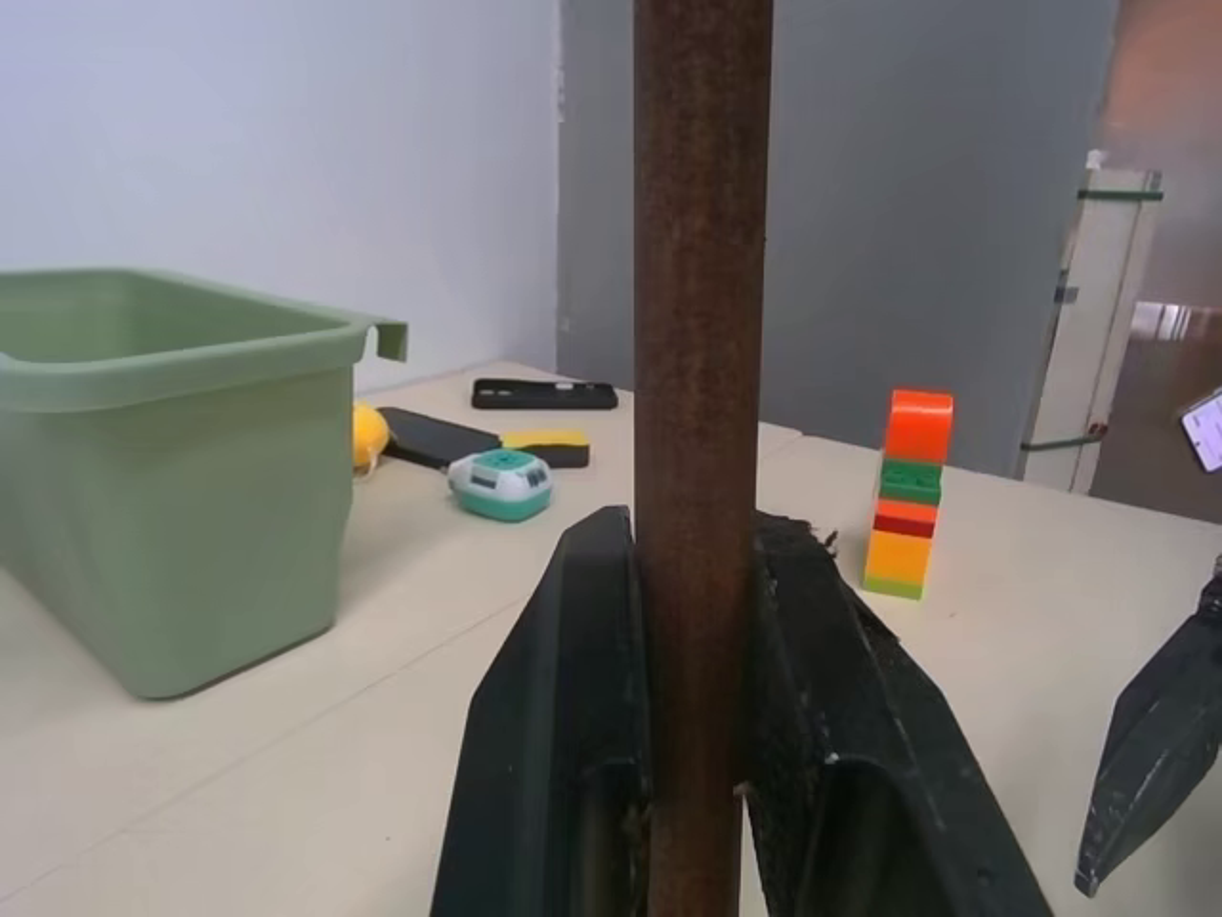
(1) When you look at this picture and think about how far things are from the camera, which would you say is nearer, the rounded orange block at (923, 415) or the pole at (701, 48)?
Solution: The nearer one is the pole.
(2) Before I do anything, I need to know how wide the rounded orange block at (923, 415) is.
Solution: My estimate is 0.030 meters.
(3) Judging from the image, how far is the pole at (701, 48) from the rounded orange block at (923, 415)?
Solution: They're about 0.363 meters apart.
